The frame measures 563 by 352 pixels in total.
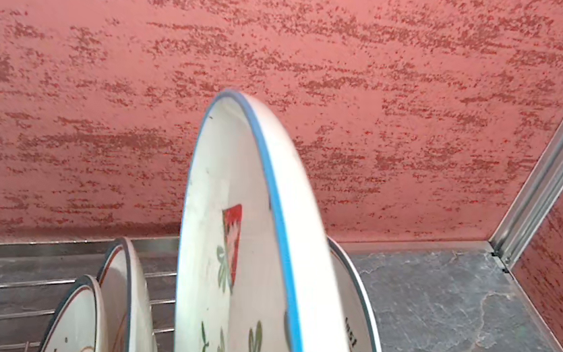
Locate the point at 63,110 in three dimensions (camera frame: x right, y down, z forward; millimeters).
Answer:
(-187, -54, 419)

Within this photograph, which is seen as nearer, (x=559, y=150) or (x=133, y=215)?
(x=133, y=215)

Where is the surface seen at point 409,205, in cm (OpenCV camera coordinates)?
(17.1, 3.5, 58.5)

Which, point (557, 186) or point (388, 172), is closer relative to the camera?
point (388, 172)

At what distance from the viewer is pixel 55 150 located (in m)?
0.443

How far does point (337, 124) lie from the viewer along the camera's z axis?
0.481 meters

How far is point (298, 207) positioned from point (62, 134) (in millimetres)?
400

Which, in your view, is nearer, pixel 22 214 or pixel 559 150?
pixel 22 214

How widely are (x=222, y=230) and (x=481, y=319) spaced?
0.446 metres

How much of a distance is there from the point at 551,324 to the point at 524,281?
66 mm

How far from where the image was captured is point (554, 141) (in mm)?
565

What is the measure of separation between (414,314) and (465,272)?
4.50 inches

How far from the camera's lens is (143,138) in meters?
0.450

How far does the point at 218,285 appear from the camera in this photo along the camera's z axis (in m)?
0.199

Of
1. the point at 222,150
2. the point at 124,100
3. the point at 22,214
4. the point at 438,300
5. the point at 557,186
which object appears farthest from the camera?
the point at 557,186

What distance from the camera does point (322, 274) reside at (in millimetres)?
79

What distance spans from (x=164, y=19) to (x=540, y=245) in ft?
1.854

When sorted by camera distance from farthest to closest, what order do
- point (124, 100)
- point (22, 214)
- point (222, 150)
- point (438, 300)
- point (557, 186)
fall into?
point (557, 186) → point (438, 300) → point (22, 214) → point (124, 100) → point (222, 150)

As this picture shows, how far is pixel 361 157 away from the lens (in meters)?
0.517

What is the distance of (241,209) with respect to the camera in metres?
0.165

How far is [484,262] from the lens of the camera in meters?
0.600

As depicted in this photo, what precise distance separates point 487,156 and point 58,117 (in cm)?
47.9

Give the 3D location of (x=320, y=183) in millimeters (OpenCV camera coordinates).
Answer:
(48, 8, 529)
